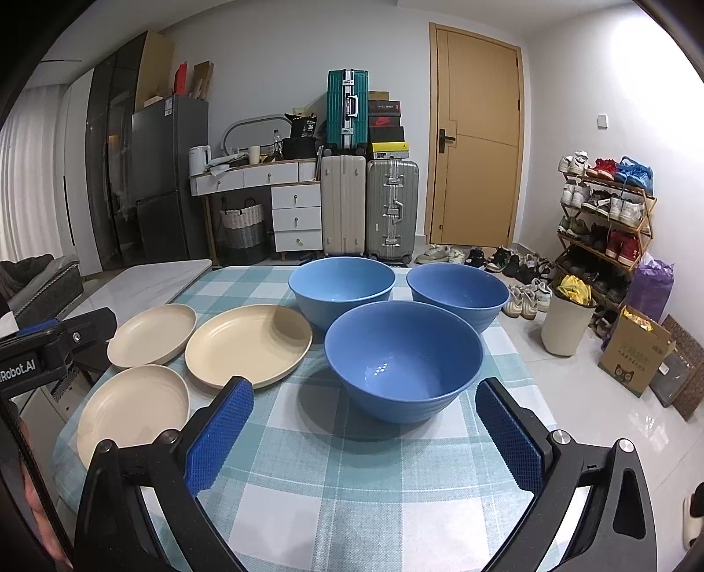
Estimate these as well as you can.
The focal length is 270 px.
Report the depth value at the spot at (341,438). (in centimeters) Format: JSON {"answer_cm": 26.5}
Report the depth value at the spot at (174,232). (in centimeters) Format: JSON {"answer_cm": 166.6}
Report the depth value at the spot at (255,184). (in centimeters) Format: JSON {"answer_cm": 160.1}
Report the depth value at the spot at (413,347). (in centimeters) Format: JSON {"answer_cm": 34.8}
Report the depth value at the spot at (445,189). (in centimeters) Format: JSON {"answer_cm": 212.6}
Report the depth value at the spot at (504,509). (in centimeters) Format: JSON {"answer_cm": 17.6}
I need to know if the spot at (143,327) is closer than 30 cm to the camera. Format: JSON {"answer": false}
